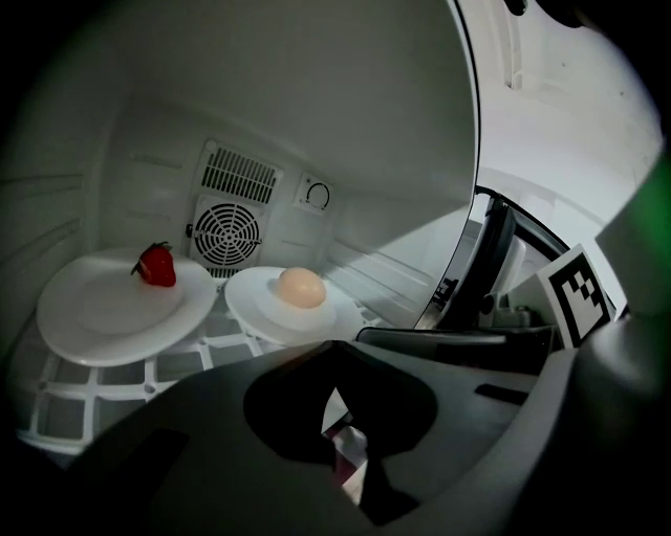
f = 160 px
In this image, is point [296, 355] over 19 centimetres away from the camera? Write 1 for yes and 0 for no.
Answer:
0
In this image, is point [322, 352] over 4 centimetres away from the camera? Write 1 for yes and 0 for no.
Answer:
1
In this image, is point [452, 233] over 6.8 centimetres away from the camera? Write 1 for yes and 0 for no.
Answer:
1
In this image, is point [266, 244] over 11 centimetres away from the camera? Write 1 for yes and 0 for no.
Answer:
1
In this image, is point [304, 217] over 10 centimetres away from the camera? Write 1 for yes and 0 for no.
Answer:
1
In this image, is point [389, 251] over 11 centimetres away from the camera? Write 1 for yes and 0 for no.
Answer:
1
